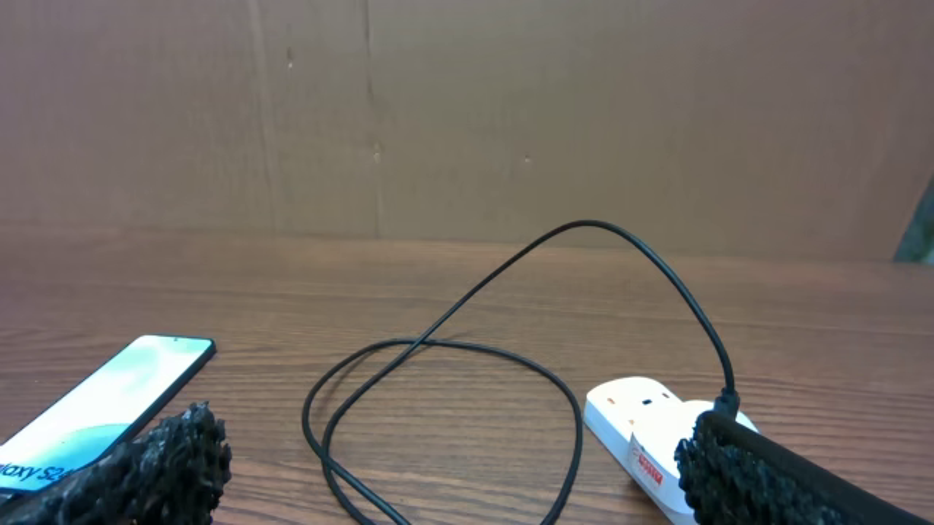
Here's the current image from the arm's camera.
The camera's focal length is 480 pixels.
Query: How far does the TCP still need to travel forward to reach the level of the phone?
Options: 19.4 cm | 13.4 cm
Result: 19.4 cm
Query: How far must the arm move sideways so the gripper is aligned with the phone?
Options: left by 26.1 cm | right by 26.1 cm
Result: left by 26.1 cm
